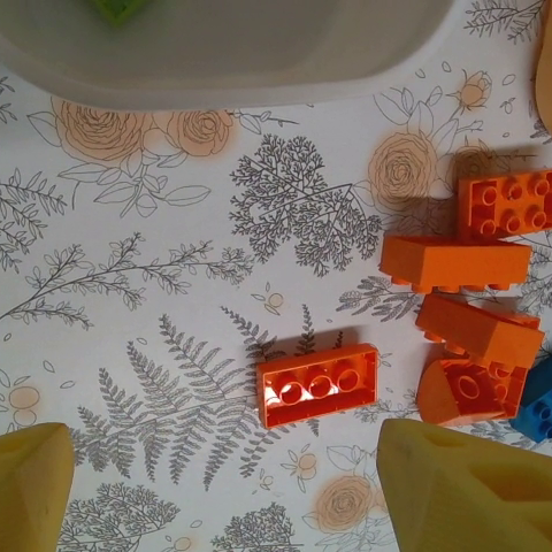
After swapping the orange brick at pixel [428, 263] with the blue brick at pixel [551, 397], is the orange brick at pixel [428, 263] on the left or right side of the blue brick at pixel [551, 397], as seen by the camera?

right

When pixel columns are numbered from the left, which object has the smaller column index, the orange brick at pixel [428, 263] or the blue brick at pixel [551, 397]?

the orange brick

